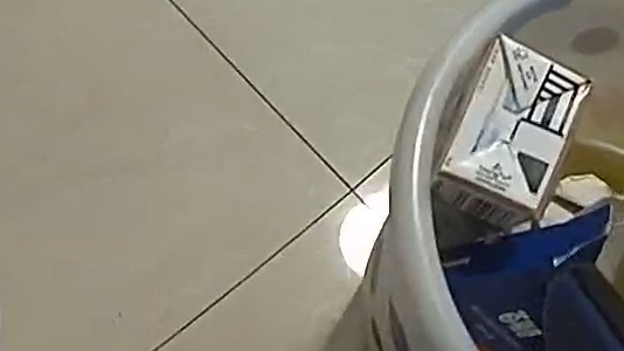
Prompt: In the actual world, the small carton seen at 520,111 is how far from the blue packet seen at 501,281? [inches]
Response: 2.2 inches

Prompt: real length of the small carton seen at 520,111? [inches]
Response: 2.1 inches

